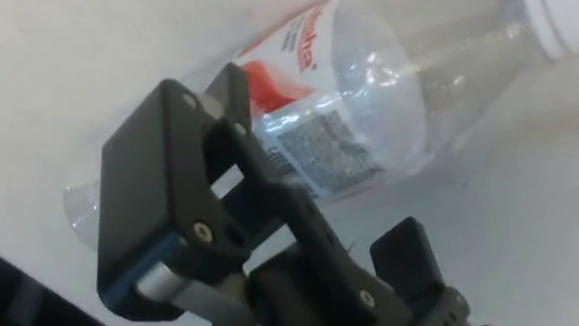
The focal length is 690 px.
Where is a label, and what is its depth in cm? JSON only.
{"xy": [303, 121], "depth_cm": 23.3}
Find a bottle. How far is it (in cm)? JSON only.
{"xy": [365, 87], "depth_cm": 22.0}
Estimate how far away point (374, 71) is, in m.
0.218
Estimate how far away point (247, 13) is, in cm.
27.2
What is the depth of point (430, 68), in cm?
21.6
